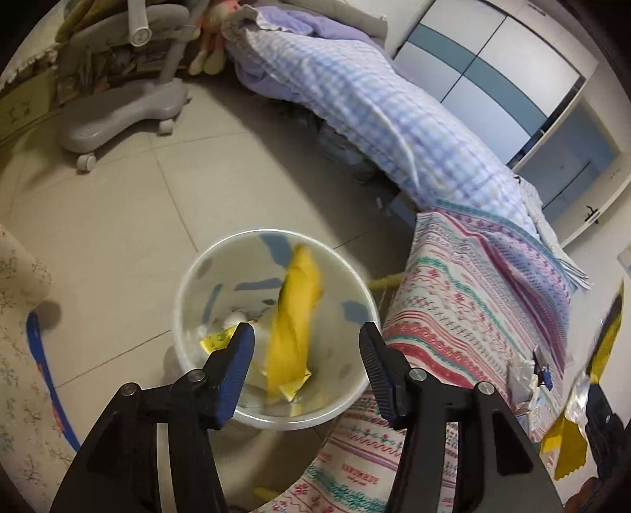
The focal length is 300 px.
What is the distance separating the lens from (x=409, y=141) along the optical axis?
1.634ft

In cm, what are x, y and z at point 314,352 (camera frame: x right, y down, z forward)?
(0.8, 11.0, 29.9)

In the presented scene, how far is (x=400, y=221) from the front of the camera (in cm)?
90.5

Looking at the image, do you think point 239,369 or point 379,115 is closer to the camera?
point 239,369

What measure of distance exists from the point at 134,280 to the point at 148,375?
0.667ft

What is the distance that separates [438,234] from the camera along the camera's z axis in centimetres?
36.8

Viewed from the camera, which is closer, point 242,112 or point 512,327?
point 512,327

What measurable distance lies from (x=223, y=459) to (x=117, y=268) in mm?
452

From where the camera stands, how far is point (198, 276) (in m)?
0.20

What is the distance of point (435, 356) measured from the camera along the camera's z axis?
229 millimetres

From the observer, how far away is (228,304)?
1.032 ft

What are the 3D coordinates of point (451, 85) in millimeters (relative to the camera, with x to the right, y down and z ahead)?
(1356, -1716, 1528)

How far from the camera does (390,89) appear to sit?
1.712ft

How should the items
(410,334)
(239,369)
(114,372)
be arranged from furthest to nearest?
(114,372)
(410,334)
(239,369)

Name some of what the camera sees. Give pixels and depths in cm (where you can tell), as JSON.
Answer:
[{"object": "white bin", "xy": [185, 292], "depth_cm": 17.7}, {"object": "checked quilt", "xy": [375, 110], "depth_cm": 51.9}, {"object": "grey wheeled chair", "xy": [126, 103]}, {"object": "striped patterned cover", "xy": [473, 308], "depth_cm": 28.9}, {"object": "tiled floor", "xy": [98, 205]}, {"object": "yellow wrapper", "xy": [294, 315]}]

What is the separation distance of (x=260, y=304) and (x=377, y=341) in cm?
27.3

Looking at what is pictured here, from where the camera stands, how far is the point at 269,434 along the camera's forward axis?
392 millimetres

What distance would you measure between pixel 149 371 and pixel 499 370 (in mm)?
592
